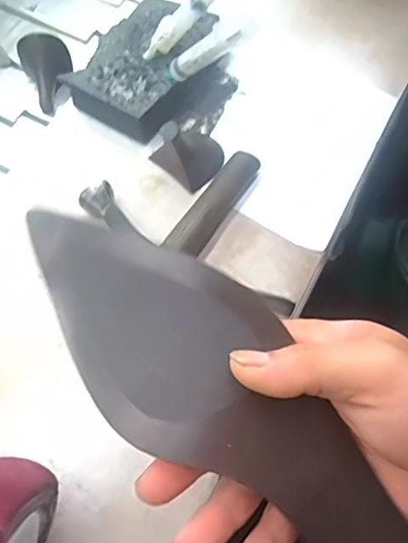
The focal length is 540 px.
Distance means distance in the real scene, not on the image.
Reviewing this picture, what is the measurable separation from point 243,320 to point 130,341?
5.2 cm

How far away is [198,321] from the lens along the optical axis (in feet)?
0.827

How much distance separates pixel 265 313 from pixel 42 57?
39.5cm

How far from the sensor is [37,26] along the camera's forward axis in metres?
0.575

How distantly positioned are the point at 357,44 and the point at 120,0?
0.274 metres

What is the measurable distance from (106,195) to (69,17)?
307 mm

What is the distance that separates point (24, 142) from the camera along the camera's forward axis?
51.1cm

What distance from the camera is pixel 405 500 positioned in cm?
25.5

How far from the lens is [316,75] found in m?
0.539

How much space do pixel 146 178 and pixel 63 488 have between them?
0.230 m

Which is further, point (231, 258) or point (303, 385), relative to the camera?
point (231, 258)

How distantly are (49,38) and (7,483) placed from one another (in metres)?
0.423

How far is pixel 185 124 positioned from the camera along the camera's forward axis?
1.491 ft

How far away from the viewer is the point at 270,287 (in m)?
0.394

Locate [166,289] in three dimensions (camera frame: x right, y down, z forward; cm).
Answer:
(-1.7, 0.8, 25.5)

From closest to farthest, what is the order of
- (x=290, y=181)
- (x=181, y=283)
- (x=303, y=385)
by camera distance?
(x=303, y=385)
(x=181, y=283)
(x=290, y=181)

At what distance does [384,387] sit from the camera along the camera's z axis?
8.89 inches

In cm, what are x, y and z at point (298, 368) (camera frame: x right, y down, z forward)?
(3.9, 4.0, 22.9)

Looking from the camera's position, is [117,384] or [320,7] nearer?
[117,384]

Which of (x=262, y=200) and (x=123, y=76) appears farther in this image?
(x=262, y=200)

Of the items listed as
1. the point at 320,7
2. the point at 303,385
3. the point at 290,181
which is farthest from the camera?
the point at 290,181

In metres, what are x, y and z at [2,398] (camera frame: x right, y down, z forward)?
(-0.129, 0.081, 0.352)

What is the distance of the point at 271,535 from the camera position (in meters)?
0.246
